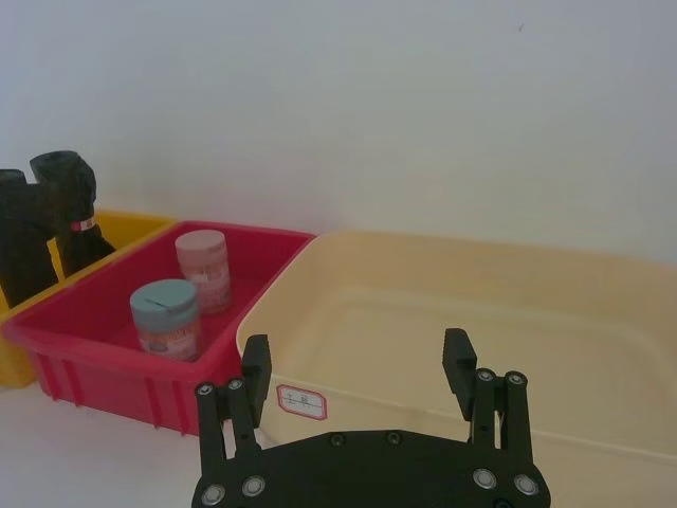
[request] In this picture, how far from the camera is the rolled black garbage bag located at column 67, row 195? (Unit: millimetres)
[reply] It's about 412mm away.
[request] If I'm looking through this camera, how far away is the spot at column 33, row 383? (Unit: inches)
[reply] Approximately 13.7in.
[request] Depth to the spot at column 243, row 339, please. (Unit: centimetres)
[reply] About 29.1cm.
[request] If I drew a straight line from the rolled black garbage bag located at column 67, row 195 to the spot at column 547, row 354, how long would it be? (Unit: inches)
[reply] Best guess: 19.3in.
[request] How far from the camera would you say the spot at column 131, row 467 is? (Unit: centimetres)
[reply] Maybe 28.3cm.
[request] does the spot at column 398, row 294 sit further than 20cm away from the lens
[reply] Yep
